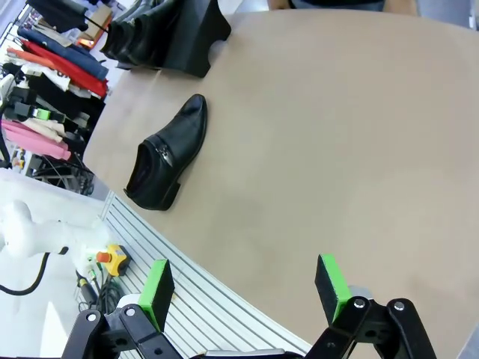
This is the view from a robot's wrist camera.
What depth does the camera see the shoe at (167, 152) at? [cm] 52.9 cm.
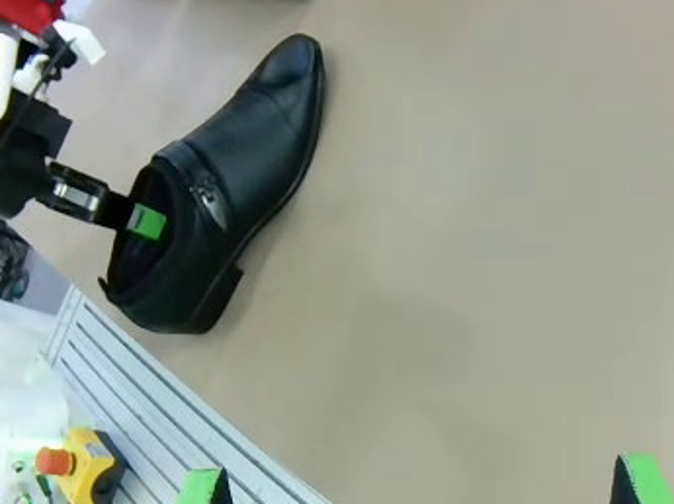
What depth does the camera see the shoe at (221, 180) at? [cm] 53.2 cm.
